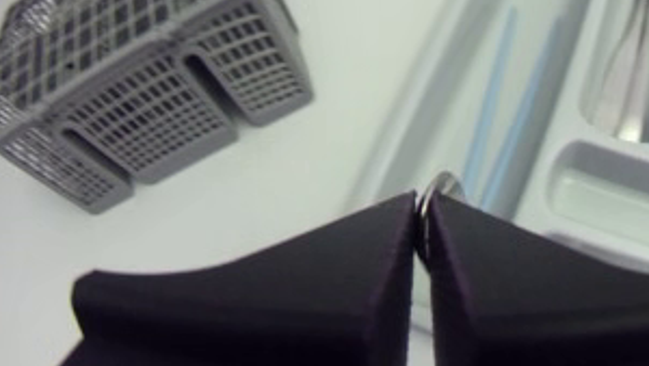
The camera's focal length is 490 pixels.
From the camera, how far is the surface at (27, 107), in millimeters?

Around 280 millimeters

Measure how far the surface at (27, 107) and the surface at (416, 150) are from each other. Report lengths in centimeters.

Around 25.3 centimeters

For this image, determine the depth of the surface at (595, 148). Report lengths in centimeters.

Around 22.3 centimeters

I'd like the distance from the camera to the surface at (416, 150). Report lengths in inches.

Around 11.3 inches

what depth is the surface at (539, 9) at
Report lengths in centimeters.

Around 31.5 centimeters

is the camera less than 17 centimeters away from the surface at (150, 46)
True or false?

False

